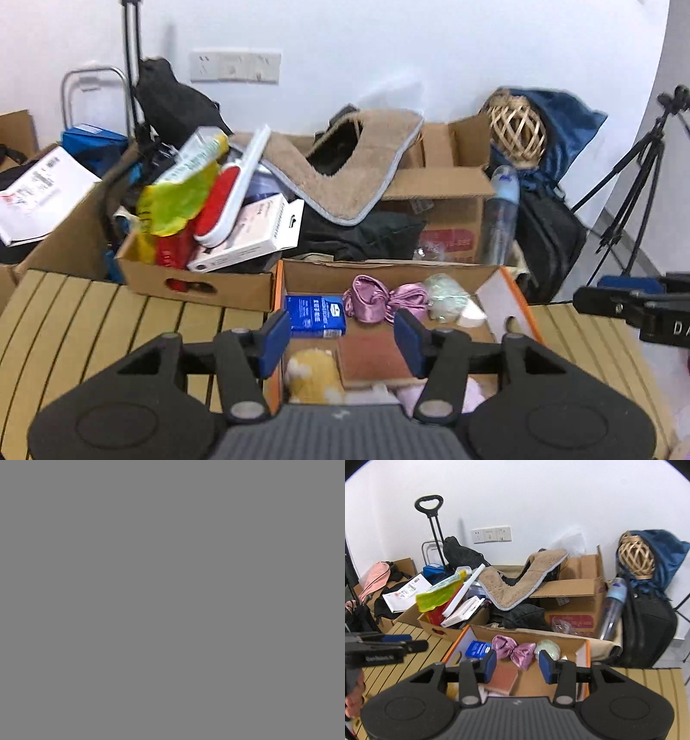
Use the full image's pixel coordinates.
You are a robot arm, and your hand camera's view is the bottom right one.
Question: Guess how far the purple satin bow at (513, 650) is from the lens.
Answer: roughly 39.1 cm

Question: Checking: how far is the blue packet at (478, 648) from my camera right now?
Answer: roughly 41.4 cm

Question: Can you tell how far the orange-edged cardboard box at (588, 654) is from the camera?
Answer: roughly 31.4 cm

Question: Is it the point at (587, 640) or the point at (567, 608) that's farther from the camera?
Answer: the point at (567, 608)

